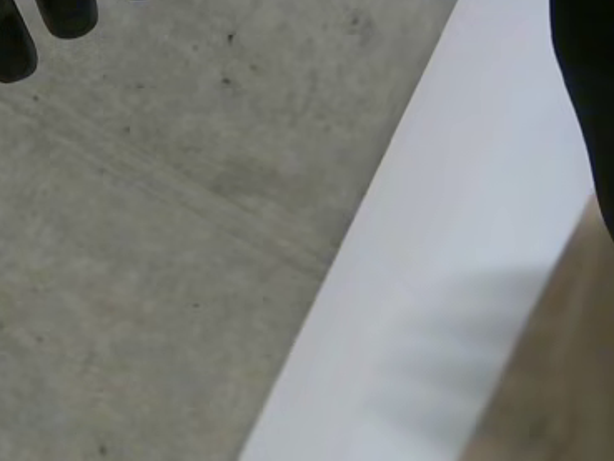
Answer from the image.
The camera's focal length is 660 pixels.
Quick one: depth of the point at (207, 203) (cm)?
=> Close to 53.5 cm.
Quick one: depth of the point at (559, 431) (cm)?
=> Close to 22.5 cm.
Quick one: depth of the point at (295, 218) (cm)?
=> Close to 55.8 cm.
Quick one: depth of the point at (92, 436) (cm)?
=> Close to 48.9 cm.
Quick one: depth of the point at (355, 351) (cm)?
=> Close to 41.4 cm.
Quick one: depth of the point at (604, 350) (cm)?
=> Close to 22.6 cm.
